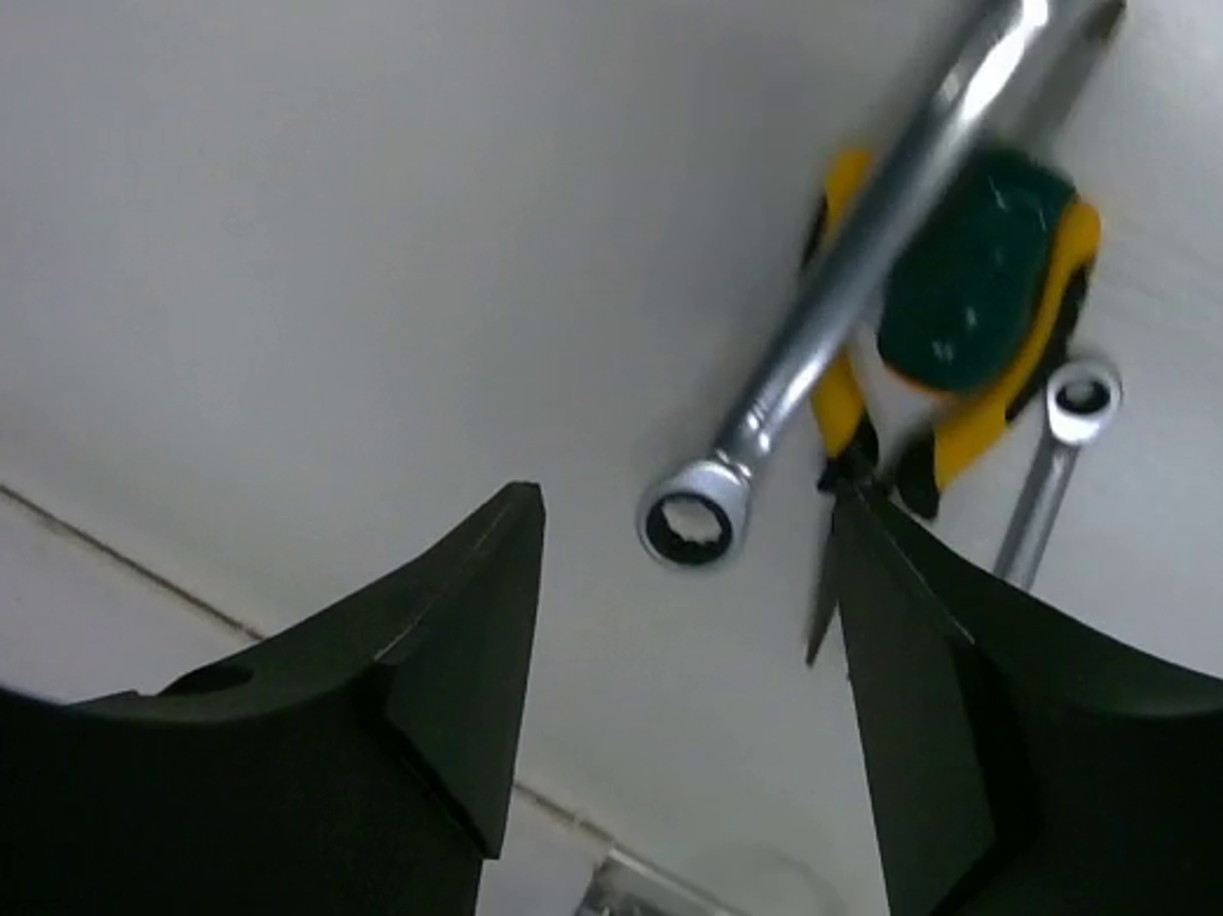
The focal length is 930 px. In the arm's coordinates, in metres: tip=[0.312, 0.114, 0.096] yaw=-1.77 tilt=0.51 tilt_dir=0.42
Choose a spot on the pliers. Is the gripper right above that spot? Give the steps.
Pliers: pixel (1064, 289)
Spot straight below the gripper: (810, 291)
Offset right in the image ~ 0.060 m
Offset up in the image ~ 0.005 m
Image right, in the arm's axes = (cos(yaw), sin(yaw)) = (cos(-1.77), sin(-1.77)) = (-0.198, -0.980)
Image up, in the arm's axes = (-sin(yaw), cos(yaw)) = (0.980, -0.198)
Move = offset right * image right + offset up * image up = 0.060 * (-0.198, -0.980) + 0.005 * (0.980, -0.198) = (-0.007, -0.060) m
Target = tip + move = (0.312, 0.114) + (-0.007, -0.060) = (0.305, 0.054) m
Distance to move = sqrt((-0.007)**2 + (-0.060)**2) = 0.060 m
Lined up (within 0.02 m)? 0.060 >= 0.02, so no
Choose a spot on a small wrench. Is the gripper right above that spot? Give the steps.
Small wrench: pixel (1039, 504)
Spot straight below the gripper: (810, 291)
Offset right in the image ~ 0.064 m
Offset up in the image ~ -0.060 m
Image right, in the arm's axes = (cos(yaw), sin(yaw)) = (cos(-1.77), sin(-1.77)) = (-0.198, -0.980)
Image up, in the arm's axes = (-sin(yaw), cos(yaw)) = (0.980, -0.198)
Move = offset right * image right + offset up * image up = 0.064 * (-0.198, -0.980) + (-0.060) * (0.980, -0.198) = (-0.071, -0.051) m
Target = tip + move = (0.312, 0.114) + (-0.071, -0.051) = (0.241, 0.063) m
Distance to move = sqrt((-0.071)**2 + (-0.051)**2) = 0.087 m
Lined up (within 0.02 m)? 0.087 >= 0.02, so no
